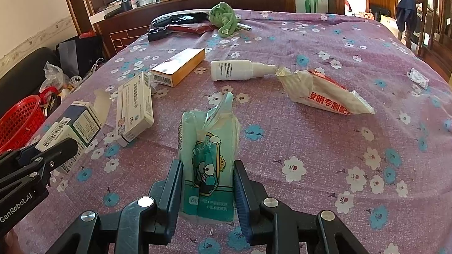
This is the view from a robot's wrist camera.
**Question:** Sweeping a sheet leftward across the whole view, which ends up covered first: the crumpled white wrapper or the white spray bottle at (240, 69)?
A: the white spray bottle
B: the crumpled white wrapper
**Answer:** B

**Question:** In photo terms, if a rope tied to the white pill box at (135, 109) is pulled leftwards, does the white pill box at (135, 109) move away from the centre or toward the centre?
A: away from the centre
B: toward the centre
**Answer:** A

